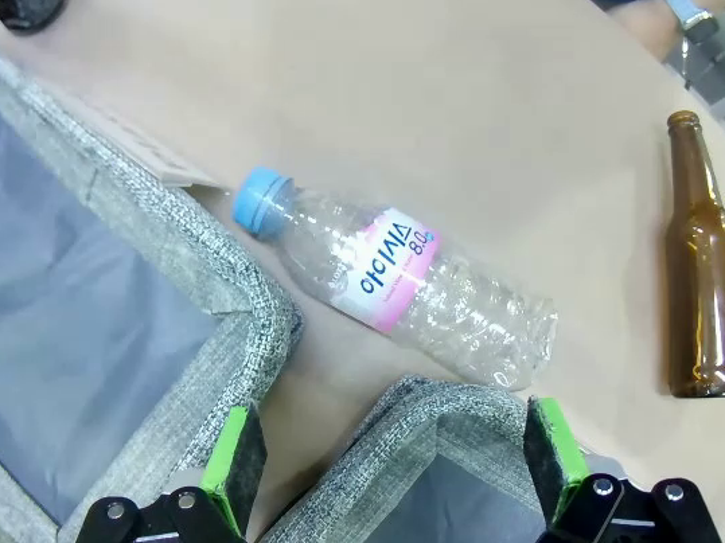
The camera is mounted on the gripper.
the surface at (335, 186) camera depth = 0.270 meters
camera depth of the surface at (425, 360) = 0.260 meters
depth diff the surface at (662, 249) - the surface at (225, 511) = 0.193 meters
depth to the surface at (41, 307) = 0.235 meters
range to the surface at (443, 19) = 0.296 meters
